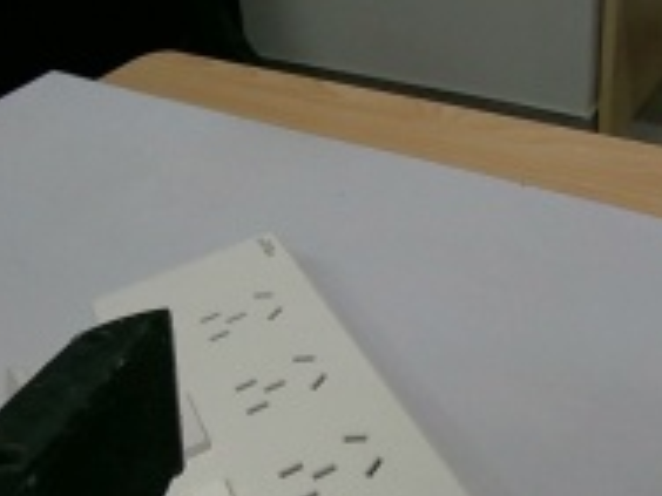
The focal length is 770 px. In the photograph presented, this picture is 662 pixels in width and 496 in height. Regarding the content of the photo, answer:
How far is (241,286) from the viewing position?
321 mm

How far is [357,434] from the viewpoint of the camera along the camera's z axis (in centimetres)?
24.7

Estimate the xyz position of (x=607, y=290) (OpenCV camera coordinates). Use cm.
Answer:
(11.8, 1.8, 31.8)

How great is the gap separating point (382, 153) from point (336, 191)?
4.3 cm

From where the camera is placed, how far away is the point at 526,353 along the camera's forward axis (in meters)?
0.296

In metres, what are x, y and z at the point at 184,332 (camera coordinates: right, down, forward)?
(-0.057, 0.034, 0.304)

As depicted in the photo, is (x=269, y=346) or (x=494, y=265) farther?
(x=494, y=265)

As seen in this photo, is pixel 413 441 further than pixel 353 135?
No

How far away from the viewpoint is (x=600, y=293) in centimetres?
31.6

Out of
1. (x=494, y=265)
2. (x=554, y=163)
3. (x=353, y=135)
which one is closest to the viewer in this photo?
(x=494, y=265)

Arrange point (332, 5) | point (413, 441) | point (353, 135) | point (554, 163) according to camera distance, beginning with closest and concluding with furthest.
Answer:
1. point (413, 441)
2. point (554, 163)
3. point (353, 135)
4. point (332, 5)

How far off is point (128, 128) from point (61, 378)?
0.459 m

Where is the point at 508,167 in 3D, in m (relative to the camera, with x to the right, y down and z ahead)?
(0.104, -0.047, 0.445)

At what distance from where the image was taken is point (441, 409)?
0.281m

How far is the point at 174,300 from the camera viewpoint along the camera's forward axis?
0.322m

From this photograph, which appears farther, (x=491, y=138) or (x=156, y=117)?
(x=156, y=117)

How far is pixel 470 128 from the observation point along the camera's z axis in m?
0.488

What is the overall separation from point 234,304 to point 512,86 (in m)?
1.334

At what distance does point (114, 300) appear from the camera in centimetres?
33.0

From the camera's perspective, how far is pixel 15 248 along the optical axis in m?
0.425

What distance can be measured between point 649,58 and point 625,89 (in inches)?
5.32

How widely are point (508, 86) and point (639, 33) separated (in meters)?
0.268

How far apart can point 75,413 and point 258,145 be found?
0.406m
